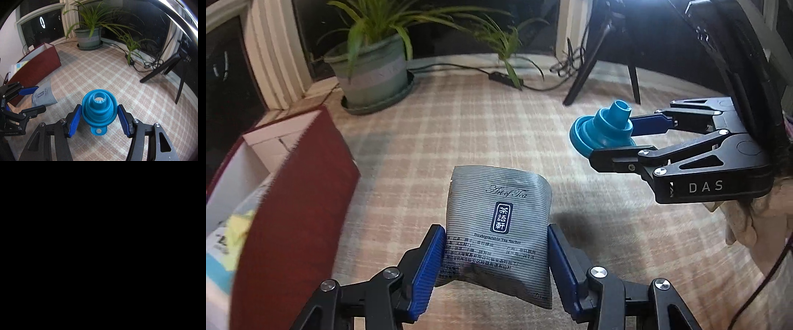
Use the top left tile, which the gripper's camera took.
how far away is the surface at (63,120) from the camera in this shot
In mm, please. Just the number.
73

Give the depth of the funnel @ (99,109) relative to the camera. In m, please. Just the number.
0.099

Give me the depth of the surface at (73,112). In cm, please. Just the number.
9.5

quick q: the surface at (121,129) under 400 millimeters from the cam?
yes

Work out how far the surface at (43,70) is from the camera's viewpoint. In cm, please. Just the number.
23.6

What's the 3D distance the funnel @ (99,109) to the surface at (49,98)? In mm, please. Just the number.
96

